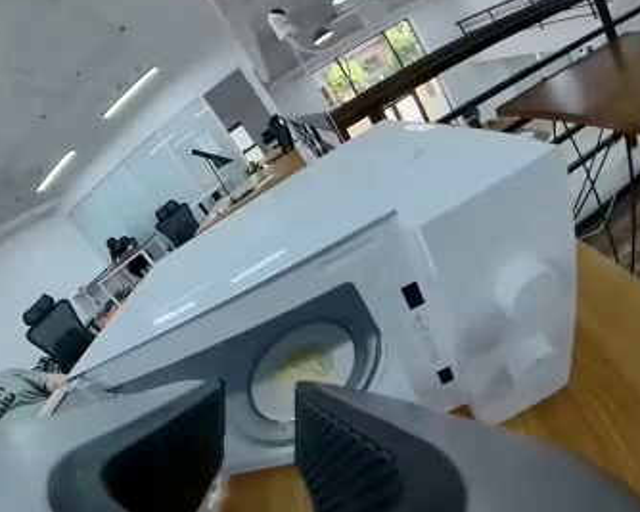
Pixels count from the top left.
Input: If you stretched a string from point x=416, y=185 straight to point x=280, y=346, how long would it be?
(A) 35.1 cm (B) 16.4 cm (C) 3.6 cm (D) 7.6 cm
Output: A
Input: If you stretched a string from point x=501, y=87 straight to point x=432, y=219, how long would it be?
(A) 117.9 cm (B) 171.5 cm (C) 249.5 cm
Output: A
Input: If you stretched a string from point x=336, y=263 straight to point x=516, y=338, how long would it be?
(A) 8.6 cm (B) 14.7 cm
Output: B
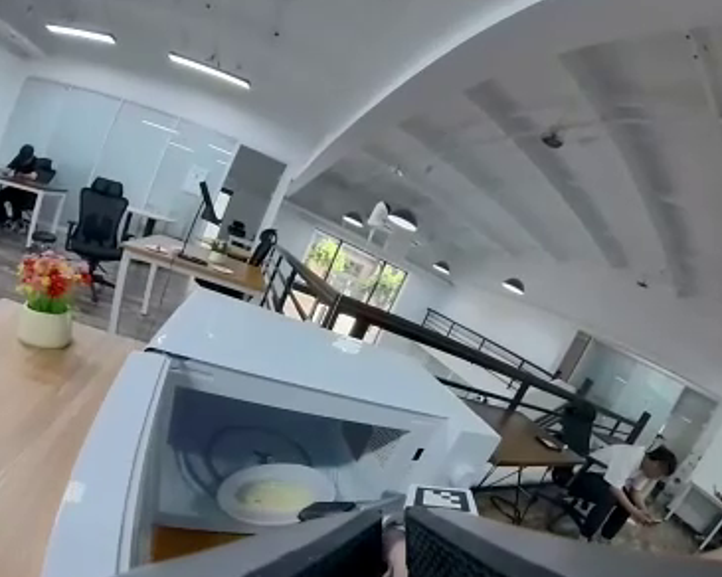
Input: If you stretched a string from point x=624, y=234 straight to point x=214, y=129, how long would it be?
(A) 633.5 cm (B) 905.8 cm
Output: A
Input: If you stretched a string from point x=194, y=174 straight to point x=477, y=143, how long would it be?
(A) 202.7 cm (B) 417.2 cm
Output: B
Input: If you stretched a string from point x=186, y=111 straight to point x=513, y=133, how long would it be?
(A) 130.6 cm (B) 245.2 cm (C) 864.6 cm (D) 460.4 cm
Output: D
